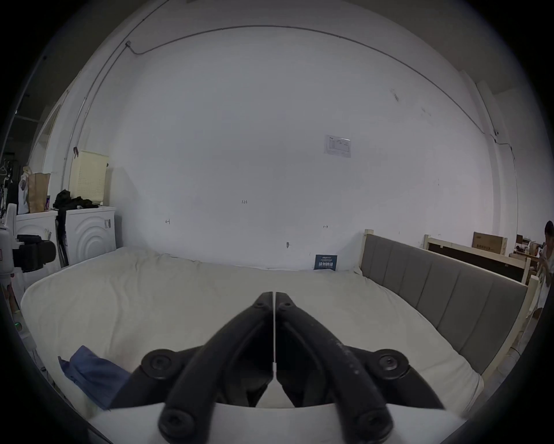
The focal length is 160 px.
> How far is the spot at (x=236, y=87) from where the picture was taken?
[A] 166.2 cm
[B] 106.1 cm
B
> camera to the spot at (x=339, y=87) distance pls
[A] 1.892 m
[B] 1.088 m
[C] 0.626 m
B
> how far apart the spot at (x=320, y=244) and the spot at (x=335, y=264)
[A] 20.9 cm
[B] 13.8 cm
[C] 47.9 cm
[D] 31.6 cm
A
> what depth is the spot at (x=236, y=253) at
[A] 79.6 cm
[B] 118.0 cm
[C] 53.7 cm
B
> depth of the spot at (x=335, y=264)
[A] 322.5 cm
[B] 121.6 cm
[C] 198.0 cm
B
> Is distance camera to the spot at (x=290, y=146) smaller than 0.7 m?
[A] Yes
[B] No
B
